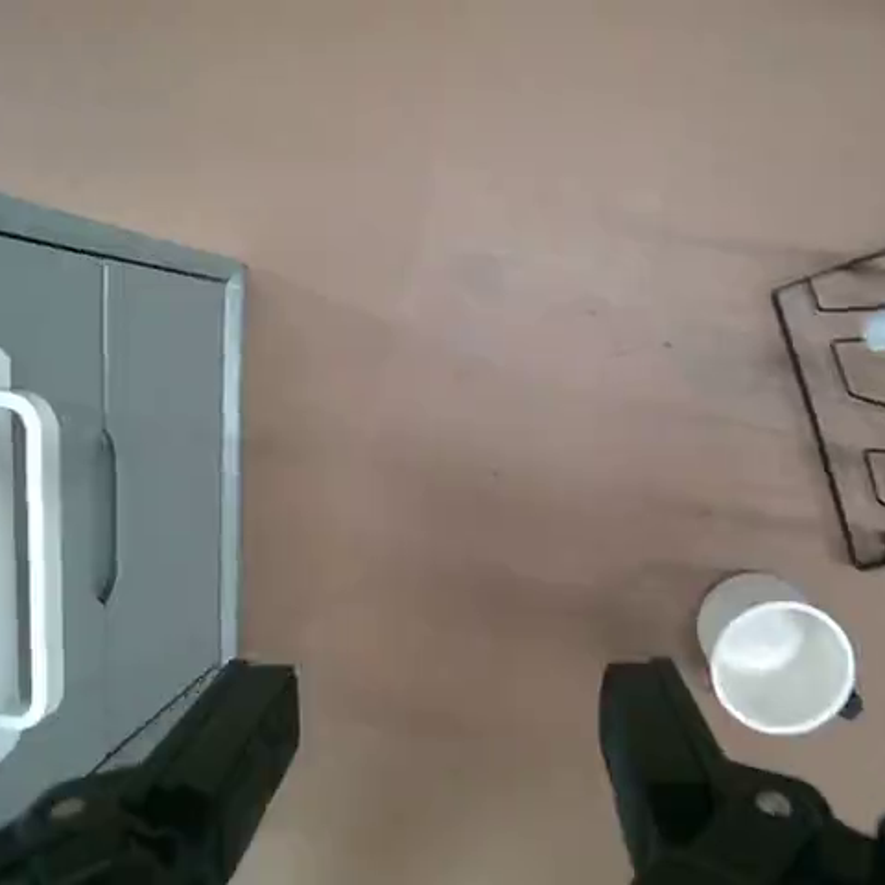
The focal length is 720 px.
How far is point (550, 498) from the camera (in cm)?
56.7
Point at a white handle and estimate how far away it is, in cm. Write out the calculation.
Pixel: (0, 718)
Endpoints: (5, 353), (19, 735)
Span in pixels = sqrt((19 - 5)^2 + (735 - 353)^2) = 382 px
Real span: about 18.4 cm
Distance from the camera = focal length * real span / span in pixels = 720 * 18.4 / 382 = 34.7 cm
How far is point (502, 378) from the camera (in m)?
0.558
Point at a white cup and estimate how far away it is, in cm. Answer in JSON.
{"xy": [778, 655], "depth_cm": 56.1}
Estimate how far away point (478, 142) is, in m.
0.536
